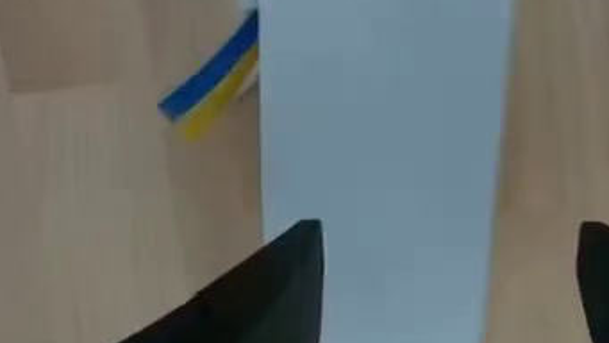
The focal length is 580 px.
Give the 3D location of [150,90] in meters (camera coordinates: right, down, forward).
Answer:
(-0.044, -0.024, 0.176)

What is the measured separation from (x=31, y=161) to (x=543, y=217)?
15.2cm

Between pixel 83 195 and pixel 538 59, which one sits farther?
pixel 83 195

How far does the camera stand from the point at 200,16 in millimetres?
170

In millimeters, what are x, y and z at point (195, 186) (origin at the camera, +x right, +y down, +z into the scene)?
(-31, 4, 178)

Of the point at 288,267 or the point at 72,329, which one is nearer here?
the point at 288,267

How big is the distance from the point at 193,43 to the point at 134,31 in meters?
0.017

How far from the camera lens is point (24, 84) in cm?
18.1

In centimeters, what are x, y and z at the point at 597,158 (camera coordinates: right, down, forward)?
(8.4, -0.4, 15.8)

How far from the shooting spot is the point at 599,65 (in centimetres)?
15.4

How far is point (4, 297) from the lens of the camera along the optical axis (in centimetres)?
19.3

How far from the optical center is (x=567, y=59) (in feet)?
0.510

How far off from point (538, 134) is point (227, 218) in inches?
3.71

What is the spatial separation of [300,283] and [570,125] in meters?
0.109

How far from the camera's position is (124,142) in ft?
0.589

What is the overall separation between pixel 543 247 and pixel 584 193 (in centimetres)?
2.0

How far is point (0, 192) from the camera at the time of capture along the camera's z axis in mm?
188

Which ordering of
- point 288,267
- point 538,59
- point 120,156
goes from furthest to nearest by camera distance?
point 120,156 > point 538,59 > point 288,267

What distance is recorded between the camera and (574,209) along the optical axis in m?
0.162

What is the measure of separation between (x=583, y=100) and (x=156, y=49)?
12.4 centimetres

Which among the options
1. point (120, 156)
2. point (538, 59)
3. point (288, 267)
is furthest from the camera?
point (120, 156)

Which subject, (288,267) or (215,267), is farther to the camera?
(215,267)

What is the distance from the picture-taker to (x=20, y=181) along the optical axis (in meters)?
0.186
